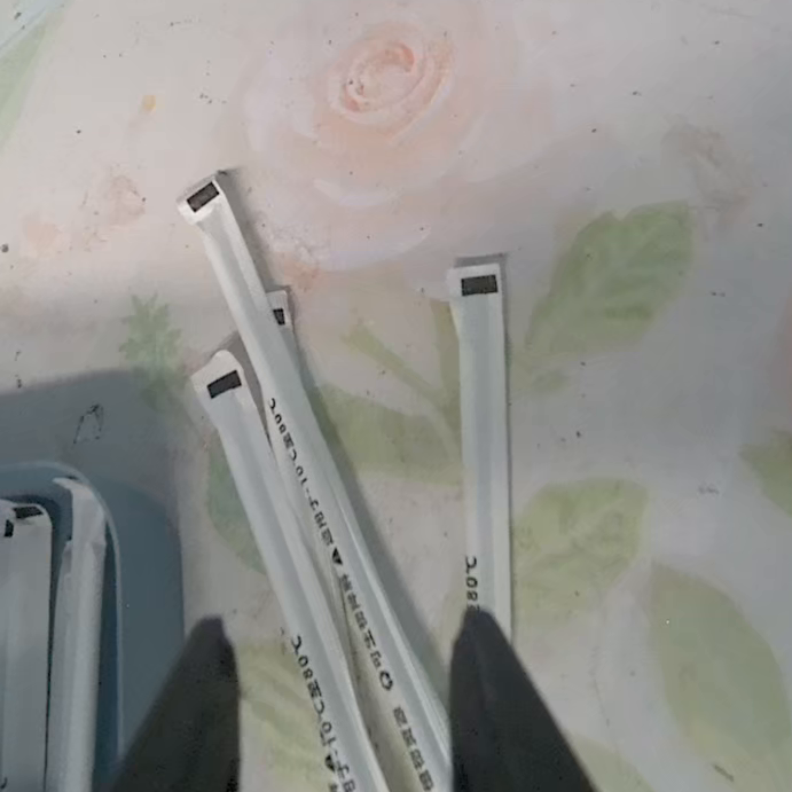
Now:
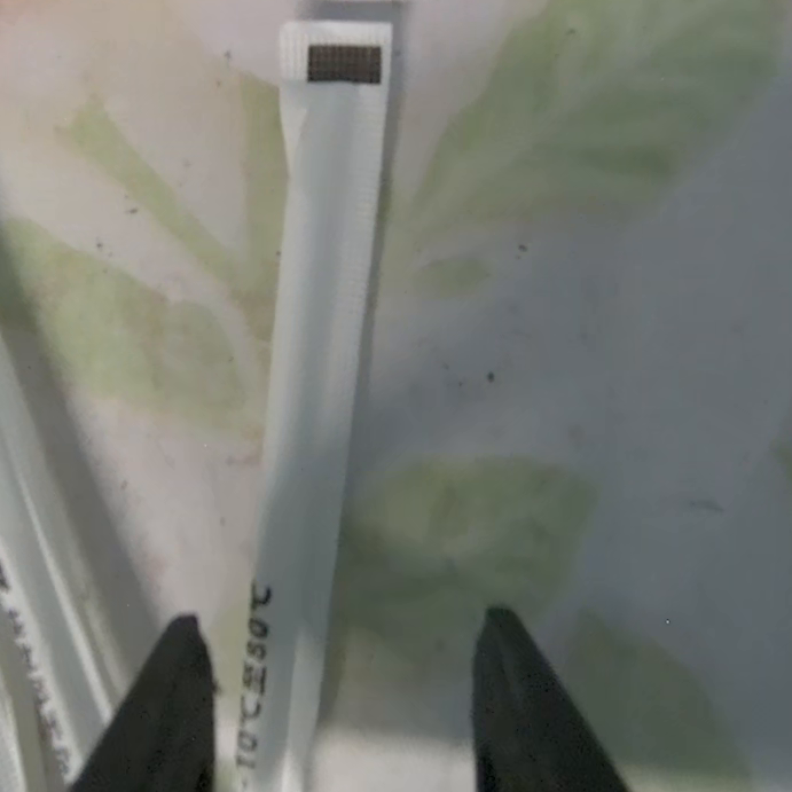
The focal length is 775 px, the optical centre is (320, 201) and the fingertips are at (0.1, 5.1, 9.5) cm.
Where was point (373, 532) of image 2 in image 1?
[528, 529]
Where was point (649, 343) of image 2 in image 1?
[658, 404]
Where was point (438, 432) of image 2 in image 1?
[555, 468]
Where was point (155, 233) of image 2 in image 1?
[395, 382]
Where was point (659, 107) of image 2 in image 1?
[639, 284]
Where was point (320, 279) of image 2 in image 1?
[481, 392]
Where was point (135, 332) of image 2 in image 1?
[389, 435]
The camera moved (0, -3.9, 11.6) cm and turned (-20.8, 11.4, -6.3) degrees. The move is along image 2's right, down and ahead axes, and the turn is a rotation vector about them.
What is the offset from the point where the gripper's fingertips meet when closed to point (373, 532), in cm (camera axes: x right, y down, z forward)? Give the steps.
In image 1: (528, 529)
Lens distortion: small
Corrected for the turn = (528, 529) rotated by (20.8, -11.4, 6.3) degrees = (339, 235)
Parallax in y = 235 − 532 = -297 px
Pixels from centre = 235 − 201 = 34 px
Depth = (focal length × move down − pixels from centre × move ahead) / parallax = (775 × (-3.9) − 34 × 11.6) / (-297) = (-3022.5 − 394.4) / (-297) = -3416.9 / (-297) = 11.5 cm
Right of the camera ≈ 0.8 cm
Down from the camera ≈ 4.6 cm
From the fingertips = (right, down, depth) − fingertips = (0.8, 4.6, 11.5) − (0.1, 5.1, 9.5) = (0.7, -0.5, 2.0) cm
Between the fingers? no
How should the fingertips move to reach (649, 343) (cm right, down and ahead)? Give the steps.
In image 1: (658, 404)
Lens distortion: small
Corrected for the turn = (658, 404) rotated by (20.8, -11.4, 6.3) degrees = (471, 139)
Parallax in y = 139 − 343 = -204 px
Pixels from centre = 139 − 201 = -62 px
Depth = (focal length × move down − pixels from centre × move ahead) / parallax = (775 × (-3.9) − (-62) × 11.6) / (-204) = (-3022.5 − (-719.2)) / (-204) = -2303.3 / (-204) = 11.3 cm
Right of the camera ≈ 4.8 cm
Down from the camera ≈ 1.9 cm
From the fingertips = (right, down, depth) − fingertips = (4.8, 1.9, 11.3) − (0.1, 5.1, 9.5) = (4.7, -3.2, 1.8) cm
Between the fingers? no
